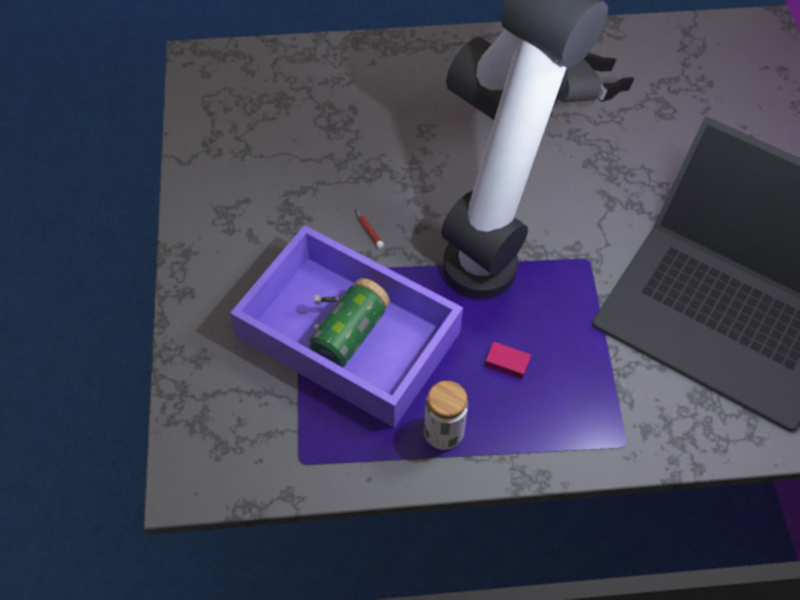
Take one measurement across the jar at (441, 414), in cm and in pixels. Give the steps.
True span ~ 5.7 cm
Opposite edges: (425, 413), (465, 417)
Apparent span = sqrt((465 - 425)**2 + (417 - 413)**2) = 40 px
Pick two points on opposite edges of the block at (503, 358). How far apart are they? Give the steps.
True span ~ 6.1 cm
Opposite edges: (489, 354), (526, 366)
Apparent span = sqrt((526 - 489)**2 + (366 - 354)**2) = 39 px
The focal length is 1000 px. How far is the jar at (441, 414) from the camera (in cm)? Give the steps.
Depth = focal length * true span / apparent span = 1000 * 5.7 / 40 = 142.5 cm
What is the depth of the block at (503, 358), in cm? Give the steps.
Depth = focal length * true span / apparent span = 1000 * 6.1 / 39 = 156.4 cm
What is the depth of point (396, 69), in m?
1.935
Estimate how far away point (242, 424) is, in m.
1.524
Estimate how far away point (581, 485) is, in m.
1.475
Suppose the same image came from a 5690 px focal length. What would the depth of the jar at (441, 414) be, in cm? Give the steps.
Depth = focal length * true span / apparent span = 5690 * 5.7 / 40 = 810.8 cm
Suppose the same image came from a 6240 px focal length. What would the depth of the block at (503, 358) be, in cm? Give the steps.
Depth = focal length * true span / apparent span = 6240 * 6.1 / 39 = 976.0 cm
